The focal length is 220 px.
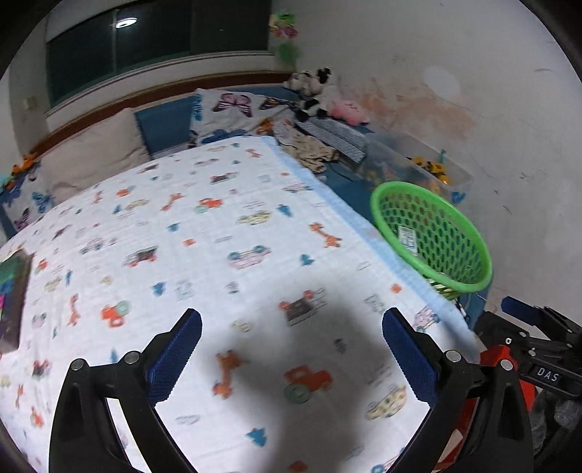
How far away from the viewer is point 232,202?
13.42 inches

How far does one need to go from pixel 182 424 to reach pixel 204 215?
27.6 centimetres

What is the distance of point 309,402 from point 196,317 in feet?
0.440

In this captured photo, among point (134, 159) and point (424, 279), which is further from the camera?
point (134, 159)

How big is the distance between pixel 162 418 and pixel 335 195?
0.391 metres

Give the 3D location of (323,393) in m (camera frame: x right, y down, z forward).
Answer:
(0.030, 0.131, 0.170)

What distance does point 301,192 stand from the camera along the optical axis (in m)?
0.369

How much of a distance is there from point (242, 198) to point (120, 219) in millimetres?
225

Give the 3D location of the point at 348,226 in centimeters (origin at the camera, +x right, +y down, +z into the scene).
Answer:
(8.5, -3.1, 31.9)

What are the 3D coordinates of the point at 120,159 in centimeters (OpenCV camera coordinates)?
(-80.4, -41.9, 77.6)

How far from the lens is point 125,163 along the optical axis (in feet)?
2.602

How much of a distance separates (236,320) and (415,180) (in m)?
0.775

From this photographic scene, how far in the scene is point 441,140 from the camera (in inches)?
29.71

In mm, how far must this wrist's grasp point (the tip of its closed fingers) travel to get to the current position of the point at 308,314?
102

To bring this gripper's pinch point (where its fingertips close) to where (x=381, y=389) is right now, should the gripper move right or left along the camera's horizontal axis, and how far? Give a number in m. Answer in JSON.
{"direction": "right", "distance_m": 0.088}

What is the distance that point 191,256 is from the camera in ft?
0.867

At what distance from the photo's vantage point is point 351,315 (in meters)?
0.226

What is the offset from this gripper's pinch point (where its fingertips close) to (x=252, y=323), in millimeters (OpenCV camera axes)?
(-37, 41, 83)

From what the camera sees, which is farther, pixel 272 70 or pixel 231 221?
pixel 272 70

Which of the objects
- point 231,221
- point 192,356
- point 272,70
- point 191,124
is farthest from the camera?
point 272,70

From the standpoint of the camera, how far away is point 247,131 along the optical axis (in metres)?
1.040

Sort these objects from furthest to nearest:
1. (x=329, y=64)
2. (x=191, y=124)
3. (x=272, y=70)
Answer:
(x=272, y=70)
(x=329, y=64)
(x=191, y=124)

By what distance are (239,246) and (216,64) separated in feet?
6.208

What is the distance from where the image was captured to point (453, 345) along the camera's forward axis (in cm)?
19.7

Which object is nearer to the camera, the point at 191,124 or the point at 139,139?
the point at 139,139

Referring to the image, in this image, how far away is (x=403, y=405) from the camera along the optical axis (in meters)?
0.157

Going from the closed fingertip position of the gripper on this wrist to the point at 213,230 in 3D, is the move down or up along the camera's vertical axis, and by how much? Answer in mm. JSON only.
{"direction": "up", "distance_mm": 59}
